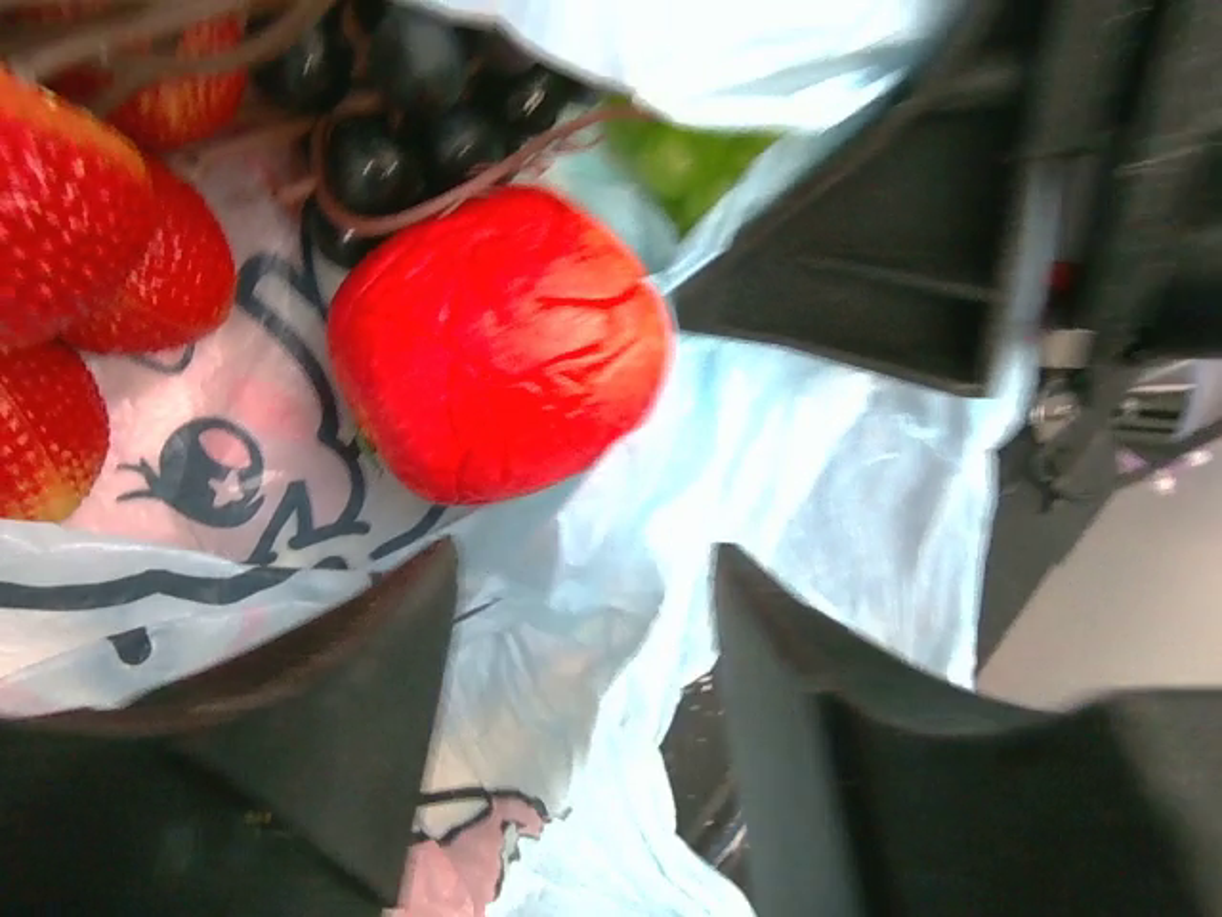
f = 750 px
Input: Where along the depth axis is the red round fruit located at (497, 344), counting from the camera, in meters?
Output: Approx. 0.141m.
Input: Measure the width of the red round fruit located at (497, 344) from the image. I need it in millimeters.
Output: Approx. 64mm.
